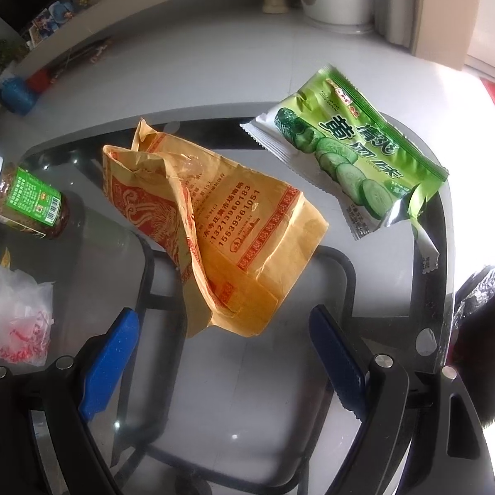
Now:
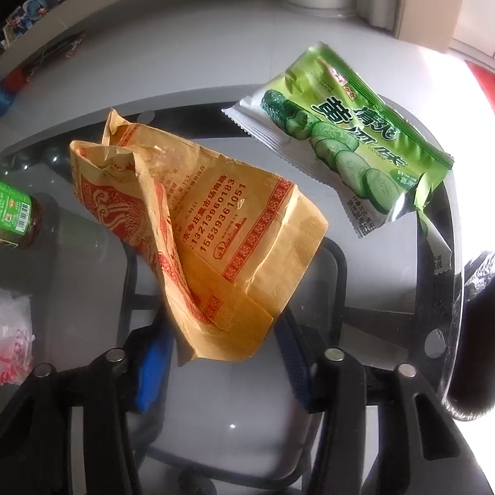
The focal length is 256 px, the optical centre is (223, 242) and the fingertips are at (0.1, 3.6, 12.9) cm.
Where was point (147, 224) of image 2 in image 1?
[172, 221]
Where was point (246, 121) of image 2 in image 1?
[261, 135]
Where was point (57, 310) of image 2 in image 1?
[77, 298]
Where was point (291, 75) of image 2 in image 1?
[302, 95]
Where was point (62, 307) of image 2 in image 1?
[82, 297]
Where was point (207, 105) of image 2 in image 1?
[227, 119]
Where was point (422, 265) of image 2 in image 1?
[416, 270]
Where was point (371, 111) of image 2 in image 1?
[373, 128]
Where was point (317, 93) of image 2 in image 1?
[325, 111]
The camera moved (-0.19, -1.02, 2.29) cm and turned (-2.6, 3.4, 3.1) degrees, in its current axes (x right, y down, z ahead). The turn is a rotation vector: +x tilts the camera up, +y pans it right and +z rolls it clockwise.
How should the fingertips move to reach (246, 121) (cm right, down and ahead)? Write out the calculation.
In image 1: (261, 135)
Lens distortion: too large to triangulate
Depth ≈ 15.5 cm
Right of the camera ≈ 1.5 cm
Down from the camera ≈ -8.0 cm
From the fingertips = (right, down, depth) − fingertips = (1.5, -8.0, 15.5) − (0.1, 3.6, 12.9) = (1.4, -11.6, 2.6) cm
Between the fingers? no
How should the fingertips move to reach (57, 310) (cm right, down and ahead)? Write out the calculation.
In image 1: (77, 298)
Lens distortion: too large to triangulate
Depth ≈ 26.3 cm
Right of the camera ≈ -20.9 cm
Down from the camera ≈ 8.5 cm
From the fingertips = (right, down, depth) − fingertips = (-20.9, 8.5, 26.3) − (0.1, 3.6, 12.9) = (-21.0, 4.9, 13.4) cm
Between the fingers? no
